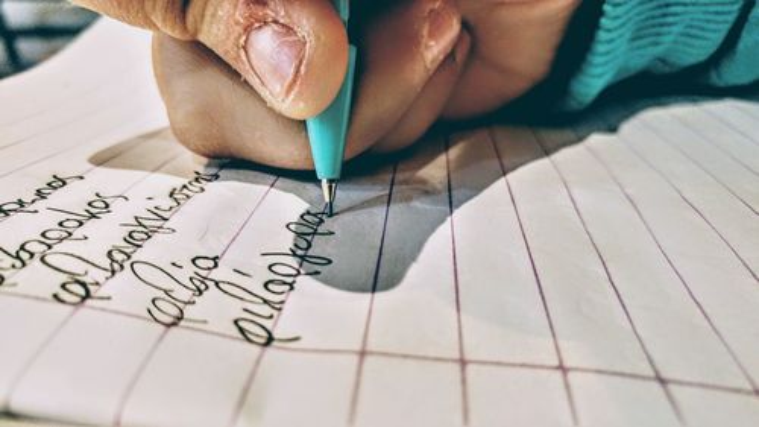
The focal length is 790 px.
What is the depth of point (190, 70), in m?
0.152
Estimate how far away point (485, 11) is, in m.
0.173
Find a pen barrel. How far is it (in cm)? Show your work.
Location: (333, 128)
Edge pixels: (319, 178), (352, 46)
Apparent size = √((352 − 319)² + (178 − 46)²) = 136 px
True size ≈ 2.3 cm
Distance from the camera = focal length × true size / apparent size = 790 × 2.3 / 136 = 13.4 cm
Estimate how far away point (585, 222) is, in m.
0.137
